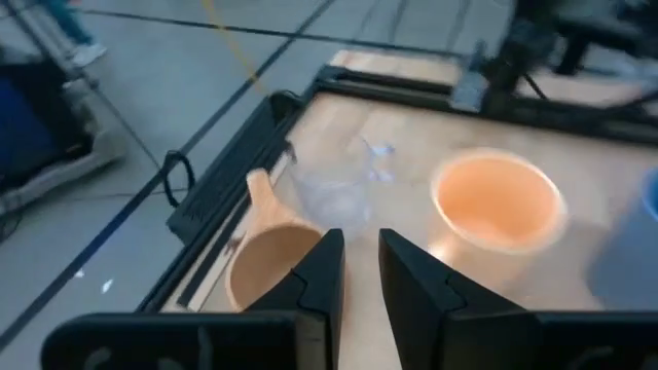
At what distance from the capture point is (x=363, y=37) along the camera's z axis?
257.0 cm

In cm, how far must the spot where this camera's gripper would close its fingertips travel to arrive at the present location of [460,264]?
16.0

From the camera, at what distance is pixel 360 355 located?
25.8 cm

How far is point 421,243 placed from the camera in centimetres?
31.5

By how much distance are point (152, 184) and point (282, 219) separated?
172.6 cm

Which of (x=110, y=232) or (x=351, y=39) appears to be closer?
(x=110, y=232)

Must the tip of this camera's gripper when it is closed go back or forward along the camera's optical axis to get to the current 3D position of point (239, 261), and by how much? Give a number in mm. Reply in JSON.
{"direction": "forward", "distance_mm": 145}

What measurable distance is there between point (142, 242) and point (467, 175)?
1614 mm

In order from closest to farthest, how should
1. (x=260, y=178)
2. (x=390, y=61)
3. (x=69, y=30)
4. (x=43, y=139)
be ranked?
1. (x=260, y=178)
2. (x=390, y=61)
3. (x=43, y=139)
4. (x=69, y=30)

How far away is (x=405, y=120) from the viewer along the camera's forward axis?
0.646 meters

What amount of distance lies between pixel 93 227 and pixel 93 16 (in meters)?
2.850

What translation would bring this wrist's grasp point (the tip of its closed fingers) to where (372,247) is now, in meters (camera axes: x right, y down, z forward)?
(0.029, 0.037, 0.206)

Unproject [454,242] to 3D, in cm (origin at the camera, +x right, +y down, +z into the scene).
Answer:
(8.4, 3.6, 22.6)

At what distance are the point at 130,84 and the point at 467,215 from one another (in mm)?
2789

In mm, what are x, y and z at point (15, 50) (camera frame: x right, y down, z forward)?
(-1496, -652, 1562)

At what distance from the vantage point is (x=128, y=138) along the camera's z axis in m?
2.021

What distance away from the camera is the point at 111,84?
8.059 feet

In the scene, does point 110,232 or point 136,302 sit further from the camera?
point 110,232

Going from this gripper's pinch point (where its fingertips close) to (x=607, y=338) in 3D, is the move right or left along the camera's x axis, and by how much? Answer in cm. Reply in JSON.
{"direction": "right", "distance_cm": 2.0}

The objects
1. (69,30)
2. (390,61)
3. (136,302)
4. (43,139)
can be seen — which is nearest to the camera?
(390,61)

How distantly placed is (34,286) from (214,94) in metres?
1.435

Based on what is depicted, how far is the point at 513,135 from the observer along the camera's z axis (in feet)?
1.948

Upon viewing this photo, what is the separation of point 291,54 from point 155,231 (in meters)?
1.614

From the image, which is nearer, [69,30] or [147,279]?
[147,279]

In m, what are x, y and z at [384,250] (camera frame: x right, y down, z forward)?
(0.015, 0.018, 0.097)

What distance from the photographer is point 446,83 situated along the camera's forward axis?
69.3 centimetres

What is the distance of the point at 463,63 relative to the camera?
0.716m
